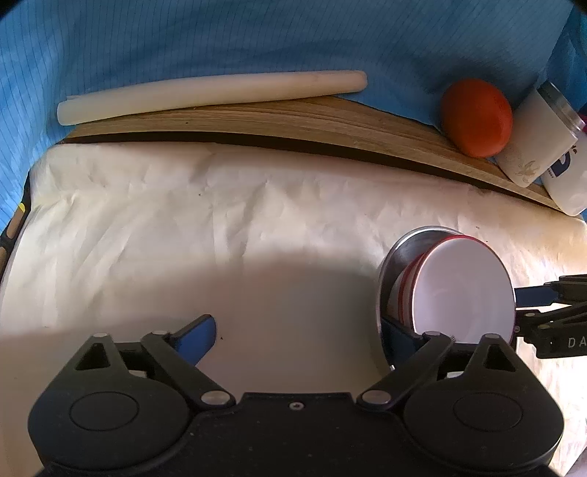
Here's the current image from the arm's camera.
* **camera-nearest of point (250, 98) and point (187, 142):** Point (250, 98).
* **point (233, 123) distance from lens:** 16.4cm.
* **depth reading for point (207, 406):** 5.6cm.
* **depth to point (442, 322):** 14.0cm.
